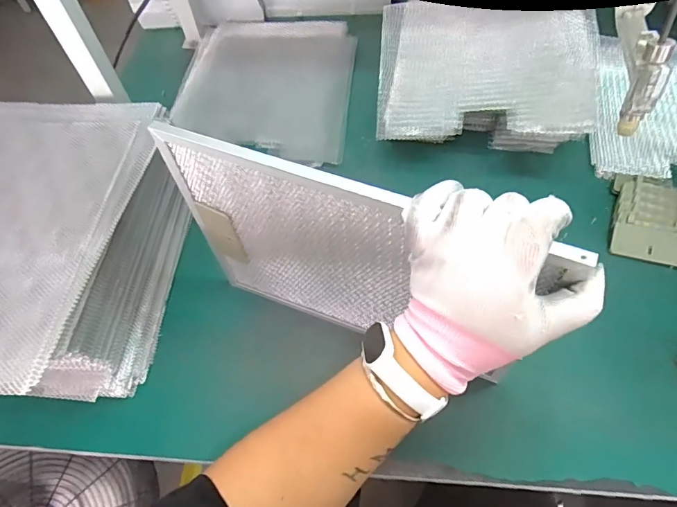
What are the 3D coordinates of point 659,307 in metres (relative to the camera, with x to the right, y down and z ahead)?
(0.386, 0.065, 0.529)

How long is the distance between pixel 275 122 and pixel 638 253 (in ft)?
1.817

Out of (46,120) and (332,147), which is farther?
(332,147)

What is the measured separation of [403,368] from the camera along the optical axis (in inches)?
11.86

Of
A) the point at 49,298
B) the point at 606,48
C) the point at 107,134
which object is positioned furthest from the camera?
the point at 606,48

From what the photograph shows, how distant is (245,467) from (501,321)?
0.683 feet

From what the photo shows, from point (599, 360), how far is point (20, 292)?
2.055 ft

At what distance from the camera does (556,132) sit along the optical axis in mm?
534

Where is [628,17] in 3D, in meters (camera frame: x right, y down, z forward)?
(0.163, -0.133, 0.247)

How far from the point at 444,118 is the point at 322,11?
0.464 metres

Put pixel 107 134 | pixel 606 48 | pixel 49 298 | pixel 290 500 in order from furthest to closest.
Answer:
1. pixel 606 48
2. pixel 107 134
3. pixel 49 298
4. pixel 290 500

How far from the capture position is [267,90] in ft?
2.536

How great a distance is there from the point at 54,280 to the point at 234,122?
400 mm

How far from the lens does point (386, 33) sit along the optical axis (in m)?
0.664

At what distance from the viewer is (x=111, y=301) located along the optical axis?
451mm

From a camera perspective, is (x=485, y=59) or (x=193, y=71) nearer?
(x=485, y=59)

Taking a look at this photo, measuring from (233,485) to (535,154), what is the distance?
1.961 feet

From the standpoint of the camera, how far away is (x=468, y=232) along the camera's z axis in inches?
10.29

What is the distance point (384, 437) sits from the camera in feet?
1.011

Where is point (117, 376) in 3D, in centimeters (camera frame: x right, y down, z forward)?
(-23.5, 13.1, 46.8)

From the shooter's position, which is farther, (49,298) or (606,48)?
(606,48)

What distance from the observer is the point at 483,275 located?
263 mm

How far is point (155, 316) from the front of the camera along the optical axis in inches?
20.68
